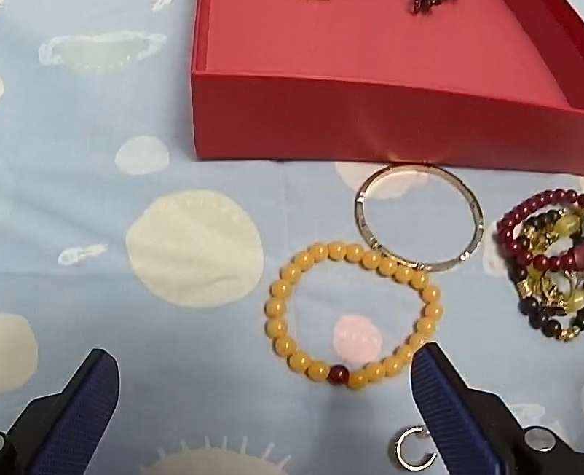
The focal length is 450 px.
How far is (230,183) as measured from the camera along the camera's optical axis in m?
0.19

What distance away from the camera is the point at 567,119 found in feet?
0.59

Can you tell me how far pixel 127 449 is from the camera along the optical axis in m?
0.14

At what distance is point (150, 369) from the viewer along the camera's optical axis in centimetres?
15.0

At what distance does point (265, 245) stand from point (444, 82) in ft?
0.49

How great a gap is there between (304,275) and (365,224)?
0.116ft

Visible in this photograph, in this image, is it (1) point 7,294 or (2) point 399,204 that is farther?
(2) point 399,204

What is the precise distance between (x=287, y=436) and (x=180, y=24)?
22.4cm

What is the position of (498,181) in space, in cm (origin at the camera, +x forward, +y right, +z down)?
(21.2, 10.7, -2.8)

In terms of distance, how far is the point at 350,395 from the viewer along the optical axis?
0.16 meters

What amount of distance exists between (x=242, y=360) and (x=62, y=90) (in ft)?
0.54

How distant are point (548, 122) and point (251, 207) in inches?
5.64

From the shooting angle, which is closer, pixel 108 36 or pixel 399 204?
pixel 399 204

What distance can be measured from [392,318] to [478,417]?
8.8 centimetres

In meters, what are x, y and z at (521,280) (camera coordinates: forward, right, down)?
(0.185, 0.104, 0.020)

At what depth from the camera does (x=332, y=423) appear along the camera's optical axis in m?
0.15

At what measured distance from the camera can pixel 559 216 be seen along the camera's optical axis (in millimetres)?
202

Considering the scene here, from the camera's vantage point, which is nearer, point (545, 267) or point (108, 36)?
point (545, 267)

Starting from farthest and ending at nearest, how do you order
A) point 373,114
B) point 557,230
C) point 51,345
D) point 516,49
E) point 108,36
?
point 516,49, point 108,36, point 557,230, point 373,114, point 51,345

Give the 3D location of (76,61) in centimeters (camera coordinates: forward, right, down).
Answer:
(21.4, -11.8, -9.7)

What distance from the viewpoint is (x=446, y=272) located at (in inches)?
7.24

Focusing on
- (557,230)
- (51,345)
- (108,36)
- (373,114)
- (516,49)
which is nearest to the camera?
(51,345)

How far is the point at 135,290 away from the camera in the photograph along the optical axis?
0.533 ft
